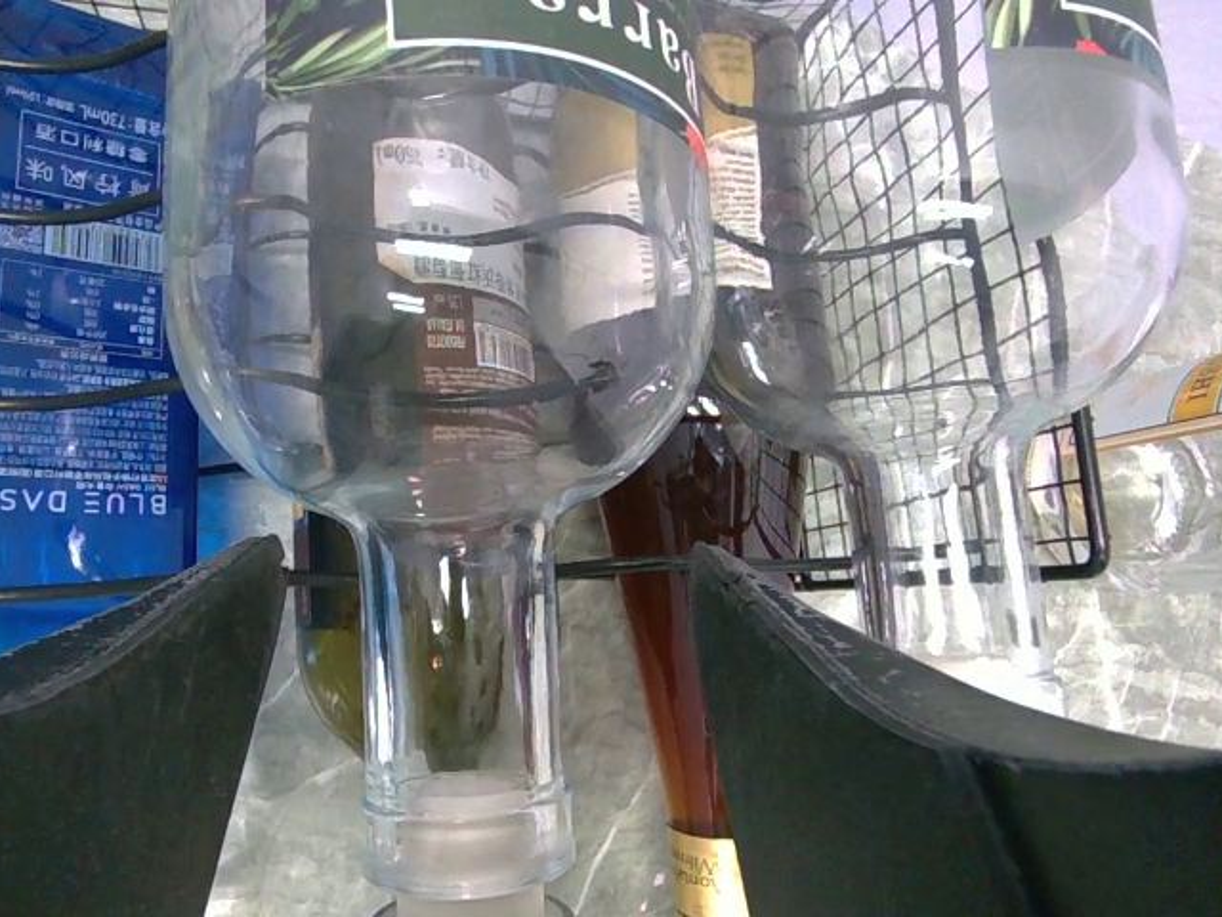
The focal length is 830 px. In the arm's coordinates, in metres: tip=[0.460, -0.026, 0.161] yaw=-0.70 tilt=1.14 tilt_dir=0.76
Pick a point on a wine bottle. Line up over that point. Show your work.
Wine bottle: at (1213, 457)
Going straight down, the gripper lands at: (483, 560)
Offset right in the picture ≈ 0.348 m
Offset up in the picture ≈ 0.072 m
Picture right, in the arm's axes = (cos(yaw), sin(yaw)) = (cos(-0.70), sin(-0.70)) = (0.765, -0.644)
Picture up, in the arm's axes = (-sin(yaw), cos(yaw)) = (0.644, 0.765)
Move = offset right * picture right + offset up * picture up = 0.348 * (0.765, -0.644) + 0.072 * (0.644, 0.765) = (0.313, -0.169) m
Goal = tip + move = (0.460, -0.026) + (0.313, -0.169) = (0.773, -0.195) m
Length of the move = sqrt(0.313^2 + (-0.169)^2) = 0.356 m
Lined up already (within 0.02 m)? 0.356 >= 0.02, so no
